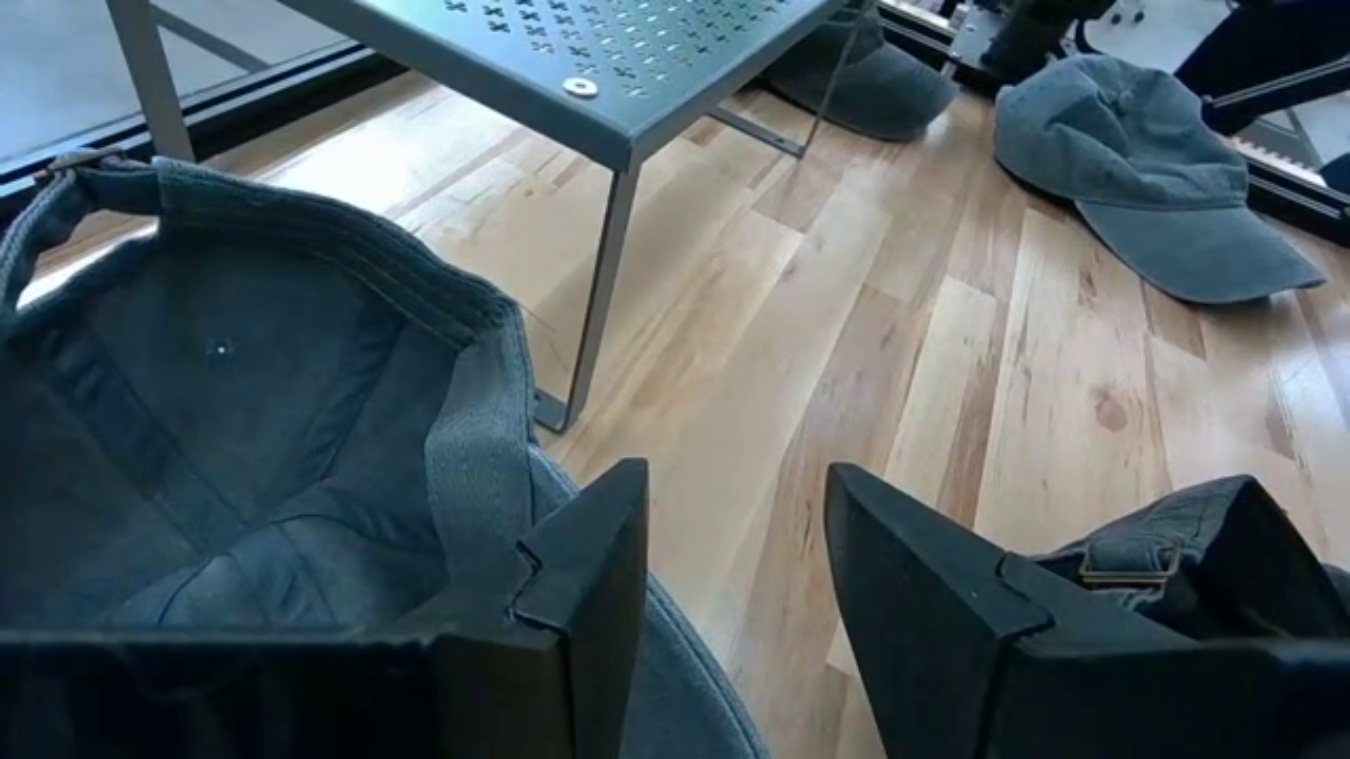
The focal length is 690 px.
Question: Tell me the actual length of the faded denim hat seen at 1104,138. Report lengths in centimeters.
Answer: 25.2 centimeters

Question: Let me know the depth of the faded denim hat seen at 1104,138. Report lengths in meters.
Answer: 0.542 meters

